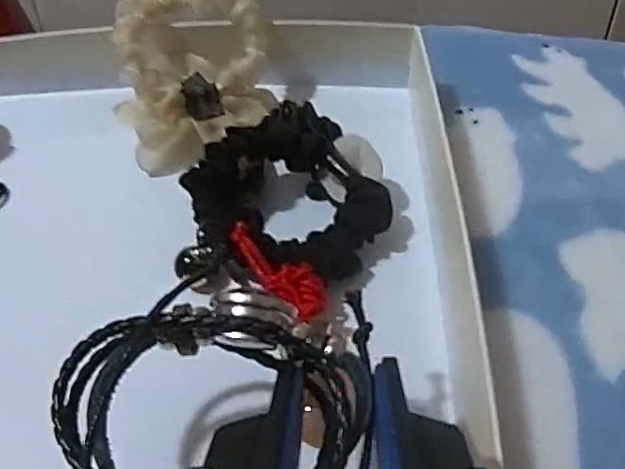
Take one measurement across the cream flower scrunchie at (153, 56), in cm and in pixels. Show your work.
True size ≈ 5.7 cm
Edges: (133, 89), (266, 49)
Apparent size = √((266 − 133)² + (89 − 49)²) = 139 px
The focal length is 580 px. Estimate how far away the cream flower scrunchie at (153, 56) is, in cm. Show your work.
Depth = focal length × true size ÷ apparent size = 580 × 5.7 ÷ 139 = 23.8 cm
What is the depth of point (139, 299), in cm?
18.6
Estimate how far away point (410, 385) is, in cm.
17.1
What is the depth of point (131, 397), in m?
0.164
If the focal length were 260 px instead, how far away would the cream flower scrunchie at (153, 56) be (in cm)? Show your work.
Depth = focal length × true size ÷ apparent size = 260 × 5.7 ÷ 139 = 10.7 cm
